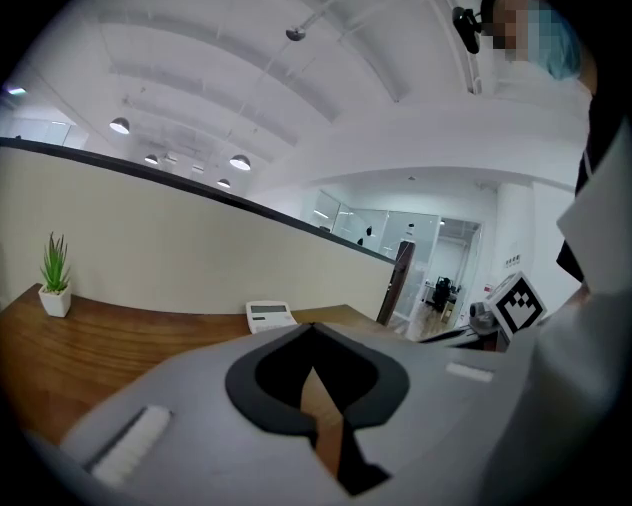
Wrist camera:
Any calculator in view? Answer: yes
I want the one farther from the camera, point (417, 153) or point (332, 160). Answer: point (332, 160)
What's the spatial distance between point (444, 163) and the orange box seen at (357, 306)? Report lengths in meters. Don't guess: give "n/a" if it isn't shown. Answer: n/a
